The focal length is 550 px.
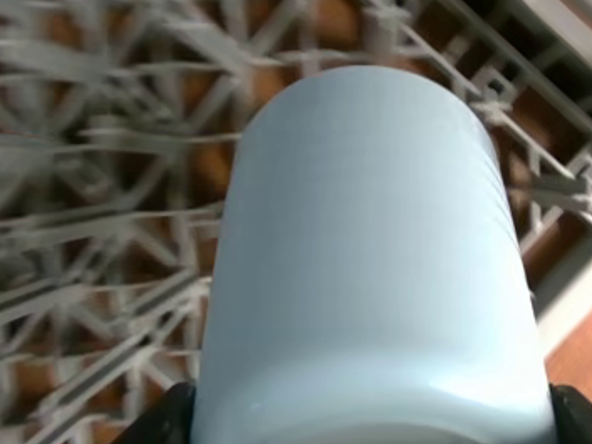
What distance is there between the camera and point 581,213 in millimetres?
273

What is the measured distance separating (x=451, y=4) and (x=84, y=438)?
31.4cm

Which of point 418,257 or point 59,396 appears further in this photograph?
point 59,396

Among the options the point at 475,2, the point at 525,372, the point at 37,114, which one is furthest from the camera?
the point at 37,114

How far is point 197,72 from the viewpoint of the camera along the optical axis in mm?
291

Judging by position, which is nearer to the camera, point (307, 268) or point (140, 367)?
point (307, 268)

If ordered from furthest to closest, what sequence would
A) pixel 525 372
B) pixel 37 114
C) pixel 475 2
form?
pixel 37 114
pixel 475 2
pixel 525 372

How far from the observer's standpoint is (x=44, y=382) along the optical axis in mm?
326

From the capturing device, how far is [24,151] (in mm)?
306

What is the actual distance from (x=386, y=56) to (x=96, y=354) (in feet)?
0.74

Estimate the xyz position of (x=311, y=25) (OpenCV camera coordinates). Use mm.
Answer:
(9, -102, 283)

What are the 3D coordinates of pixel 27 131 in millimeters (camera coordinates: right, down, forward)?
(-139, -48, 305)

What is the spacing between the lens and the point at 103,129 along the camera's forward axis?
0.30m

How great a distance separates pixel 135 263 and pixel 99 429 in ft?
0.32

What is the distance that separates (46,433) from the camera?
0.33m

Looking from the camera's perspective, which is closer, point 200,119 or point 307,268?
point 307,268

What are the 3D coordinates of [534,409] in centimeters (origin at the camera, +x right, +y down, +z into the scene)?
(3.4, 2.7, 7.3)

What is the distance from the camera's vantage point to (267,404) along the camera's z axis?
2.75 inches

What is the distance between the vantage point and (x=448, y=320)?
7.3cm

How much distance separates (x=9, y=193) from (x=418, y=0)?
0.795ft

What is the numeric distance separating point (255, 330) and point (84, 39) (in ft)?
0.87

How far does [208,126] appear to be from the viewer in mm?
294

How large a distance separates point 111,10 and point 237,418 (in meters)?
0.28
